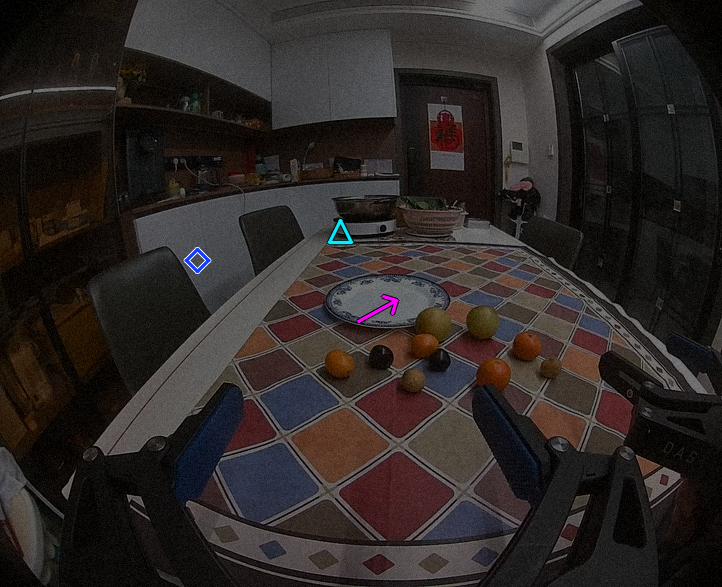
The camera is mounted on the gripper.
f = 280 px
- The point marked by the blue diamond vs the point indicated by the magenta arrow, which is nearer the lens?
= point indicated by the magenta arrow
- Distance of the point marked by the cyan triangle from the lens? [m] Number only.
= 1.026
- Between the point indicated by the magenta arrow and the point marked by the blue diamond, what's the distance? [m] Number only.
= 0.981
